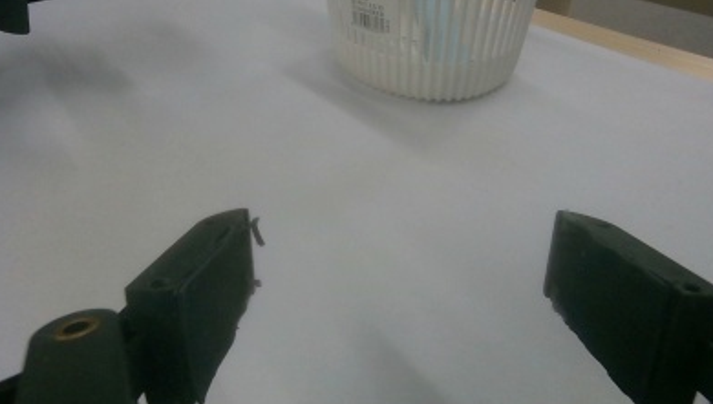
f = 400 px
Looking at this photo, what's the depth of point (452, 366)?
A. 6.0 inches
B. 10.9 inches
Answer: A
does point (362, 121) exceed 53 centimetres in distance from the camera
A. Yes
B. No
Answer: B
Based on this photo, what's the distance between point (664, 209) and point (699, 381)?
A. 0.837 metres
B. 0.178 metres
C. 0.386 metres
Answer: B
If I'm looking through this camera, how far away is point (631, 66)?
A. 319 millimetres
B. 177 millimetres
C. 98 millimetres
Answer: A
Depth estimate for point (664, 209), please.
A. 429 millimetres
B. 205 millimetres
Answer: B
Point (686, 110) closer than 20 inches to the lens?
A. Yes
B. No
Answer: A
